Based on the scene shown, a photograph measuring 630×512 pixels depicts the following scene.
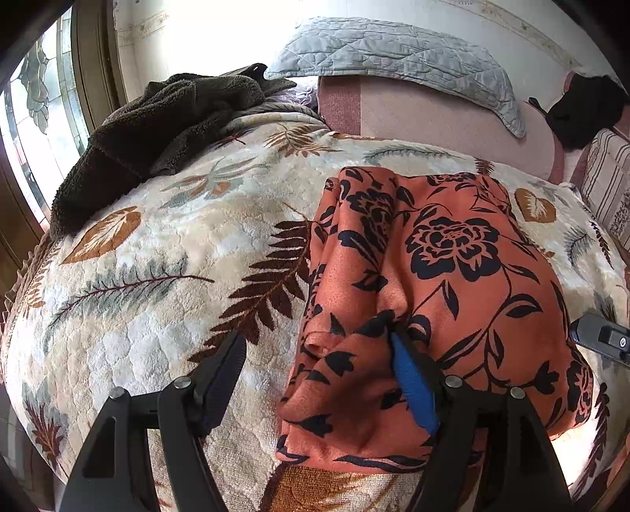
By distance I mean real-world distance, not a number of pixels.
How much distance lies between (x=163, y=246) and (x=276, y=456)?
227mm

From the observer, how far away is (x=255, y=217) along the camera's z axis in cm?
23.4

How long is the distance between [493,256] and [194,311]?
0.219 metres

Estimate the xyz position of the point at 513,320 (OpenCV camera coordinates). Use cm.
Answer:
(10.9, 2.7, 9.7)

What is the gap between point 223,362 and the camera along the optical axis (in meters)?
0.087

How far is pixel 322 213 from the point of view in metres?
0.207

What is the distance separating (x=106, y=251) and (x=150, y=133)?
241 millimetres

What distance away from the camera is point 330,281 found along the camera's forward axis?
0.131 meters

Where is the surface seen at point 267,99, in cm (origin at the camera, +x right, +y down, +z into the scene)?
(-11.9, -43.5, 49.3)

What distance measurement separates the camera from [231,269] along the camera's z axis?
0.642ft

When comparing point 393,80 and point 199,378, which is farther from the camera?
point 393,80

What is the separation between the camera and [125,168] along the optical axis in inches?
11.87

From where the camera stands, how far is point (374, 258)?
0.139 metres

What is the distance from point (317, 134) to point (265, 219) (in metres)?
0.315

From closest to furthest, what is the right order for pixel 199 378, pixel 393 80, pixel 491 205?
1. pixel 199 378
2. pixel 491 205
3. pixel 393 80

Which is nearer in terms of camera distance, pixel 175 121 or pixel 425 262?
pixel 425 262

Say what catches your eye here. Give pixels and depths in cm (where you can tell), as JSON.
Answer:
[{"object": "striped pillow", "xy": [606, 189]}, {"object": "window", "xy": [39, 118]}, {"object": "cream leaf-print blanket", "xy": [157, 256], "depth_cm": 21.6}, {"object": "grey quilted pillow", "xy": [393, 59]}, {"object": "pink cushion", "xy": [433, 114], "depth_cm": 43.0}]

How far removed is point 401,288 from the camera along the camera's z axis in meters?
0.127
